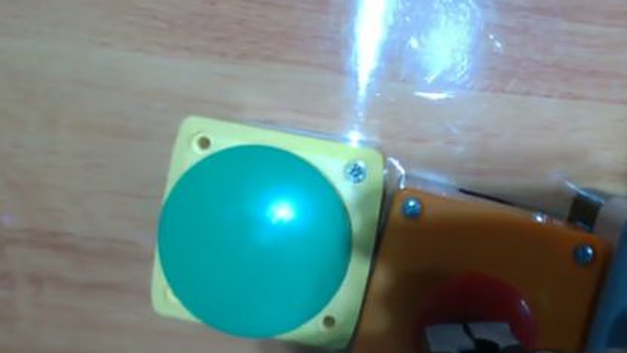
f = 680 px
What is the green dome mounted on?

A yellow square base

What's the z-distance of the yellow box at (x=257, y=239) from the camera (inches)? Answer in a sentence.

I'd say 8.3 inches.

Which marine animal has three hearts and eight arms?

The octopus has three hearts and eight arms.

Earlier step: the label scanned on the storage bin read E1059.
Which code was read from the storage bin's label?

The storage bin's label read E1059.

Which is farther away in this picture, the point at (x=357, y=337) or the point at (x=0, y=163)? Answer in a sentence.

My answer is the point at (x=0, y=163).

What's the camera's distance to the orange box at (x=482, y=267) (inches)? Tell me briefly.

9.0 inches from the camera.

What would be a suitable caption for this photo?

A green dome on a yellow square base sits beside an orange box with a red round part on a wood-grain surface.

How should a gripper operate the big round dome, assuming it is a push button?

Press gently down on its centre

